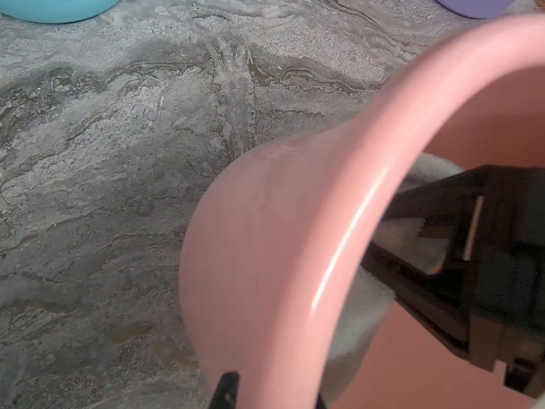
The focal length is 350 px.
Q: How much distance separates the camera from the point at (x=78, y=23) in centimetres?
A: 30.4 centimeters.
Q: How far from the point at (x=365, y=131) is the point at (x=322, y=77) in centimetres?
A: 30.6 centimeters.
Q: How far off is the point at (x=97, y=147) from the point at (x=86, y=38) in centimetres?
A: 9.9 centimeters.
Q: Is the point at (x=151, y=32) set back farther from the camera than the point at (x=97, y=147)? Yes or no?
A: Yes.
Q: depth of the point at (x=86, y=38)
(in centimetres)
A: 30.3 centimeters.
